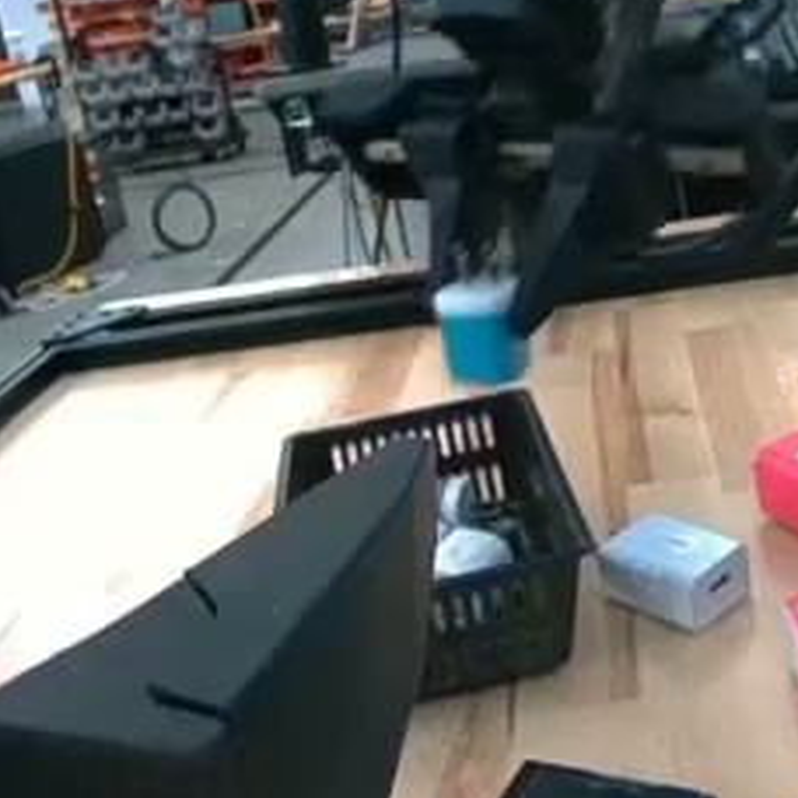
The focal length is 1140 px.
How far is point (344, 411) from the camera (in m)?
0.660
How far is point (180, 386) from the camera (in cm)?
74.3
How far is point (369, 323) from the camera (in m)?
0.795
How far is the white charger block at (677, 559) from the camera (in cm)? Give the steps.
True span ≈ 3.5 cm
Endpoints: (657, 616), (689, 527)
Apparent span = √((689 - 657)² + (616 - 527)²) = 95 px
Depth = focal length × true span / apparent span = 1140 × 3.5 / 95 = 42.0 cm
